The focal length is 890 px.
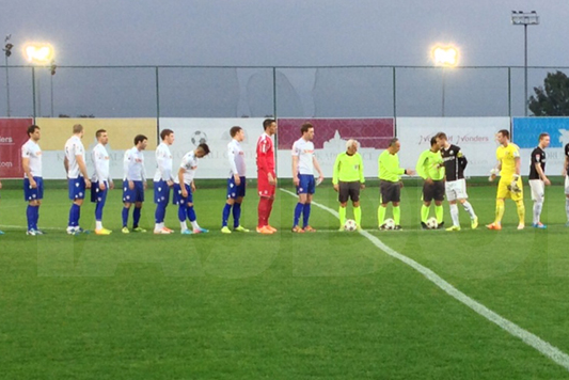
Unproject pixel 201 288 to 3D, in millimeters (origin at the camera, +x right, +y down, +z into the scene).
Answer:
(-945, 1123, 10129)

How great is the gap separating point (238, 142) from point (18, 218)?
7.24 meters

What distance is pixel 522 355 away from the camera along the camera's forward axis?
6589 millimetres

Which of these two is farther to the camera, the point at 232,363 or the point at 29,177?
the point at 29,177

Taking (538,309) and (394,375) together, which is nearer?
(394,375)

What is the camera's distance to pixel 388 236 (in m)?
15.9

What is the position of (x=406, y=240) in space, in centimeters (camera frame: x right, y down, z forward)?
(206, 86, 1505)

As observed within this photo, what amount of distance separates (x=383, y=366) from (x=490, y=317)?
2096 millimetres

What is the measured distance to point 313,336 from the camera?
24.3ft

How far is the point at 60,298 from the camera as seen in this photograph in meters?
9.61

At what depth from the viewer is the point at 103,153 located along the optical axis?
1710 centimetres

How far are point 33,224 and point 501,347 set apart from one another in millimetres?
11842

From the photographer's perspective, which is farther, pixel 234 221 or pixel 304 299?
pixel 234 221

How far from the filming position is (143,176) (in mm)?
17551

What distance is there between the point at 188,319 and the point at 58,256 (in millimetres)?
5531

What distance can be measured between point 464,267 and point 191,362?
5777 mm

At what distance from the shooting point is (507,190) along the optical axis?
17452mm

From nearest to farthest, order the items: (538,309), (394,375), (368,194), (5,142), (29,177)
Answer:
(394,375)
(538,309)
(29,177)
(368,194)
(5,142)

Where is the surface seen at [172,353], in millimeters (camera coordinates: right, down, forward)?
(-867, 1269, 6894)

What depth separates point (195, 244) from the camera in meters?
14.7

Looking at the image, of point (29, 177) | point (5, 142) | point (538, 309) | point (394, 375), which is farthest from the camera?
point (5, 142)

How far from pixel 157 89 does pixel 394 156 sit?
24527 millimetres

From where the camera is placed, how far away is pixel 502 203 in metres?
17.6
